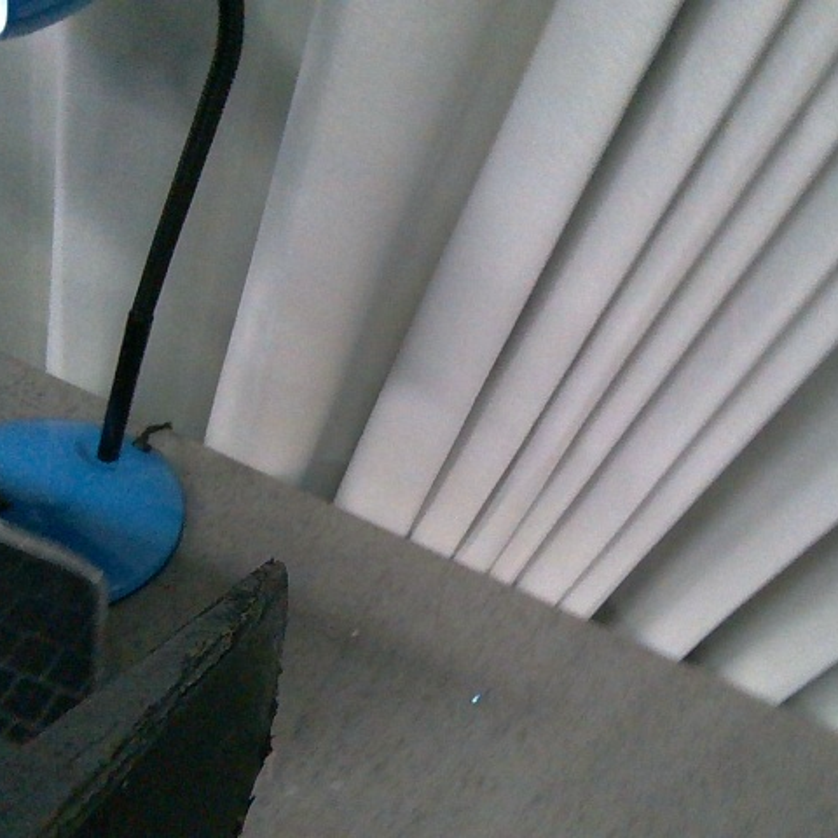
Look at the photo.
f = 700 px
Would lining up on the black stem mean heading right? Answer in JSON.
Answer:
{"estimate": false}
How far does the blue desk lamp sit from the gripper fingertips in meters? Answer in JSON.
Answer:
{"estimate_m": 0.386}
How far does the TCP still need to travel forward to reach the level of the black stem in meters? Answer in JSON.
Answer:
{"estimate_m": 0.242}
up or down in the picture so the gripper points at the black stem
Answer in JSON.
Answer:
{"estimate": "up"}
